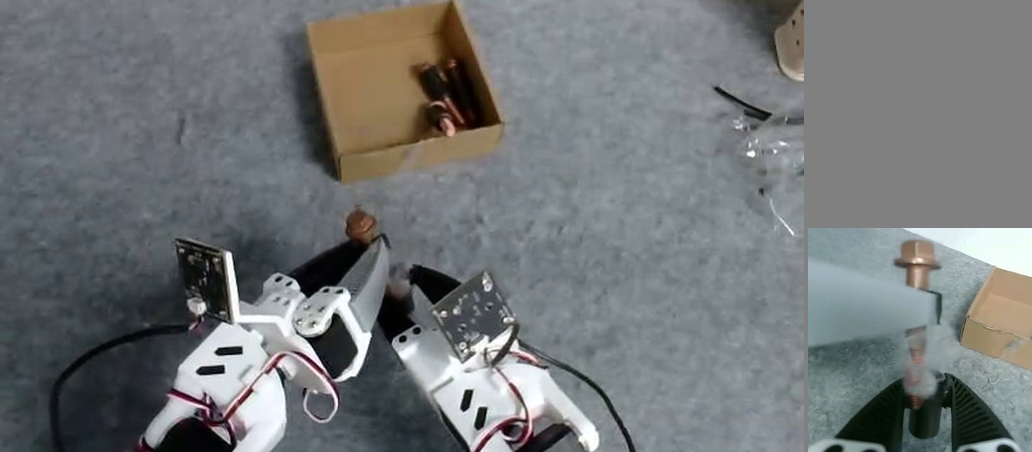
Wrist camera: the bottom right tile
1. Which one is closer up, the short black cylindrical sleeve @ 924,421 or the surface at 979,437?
The surface at 979,437.
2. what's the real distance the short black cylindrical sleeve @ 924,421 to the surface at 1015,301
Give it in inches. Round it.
12 inches.
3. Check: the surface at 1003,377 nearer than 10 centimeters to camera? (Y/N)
N.
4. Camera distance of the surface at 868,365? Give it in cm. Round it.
25 centimeters.
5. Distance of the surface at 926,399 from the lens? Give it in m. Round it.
0.11 meters.
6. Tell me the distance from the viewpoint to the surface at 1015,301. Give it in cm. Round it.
35 centimeters.
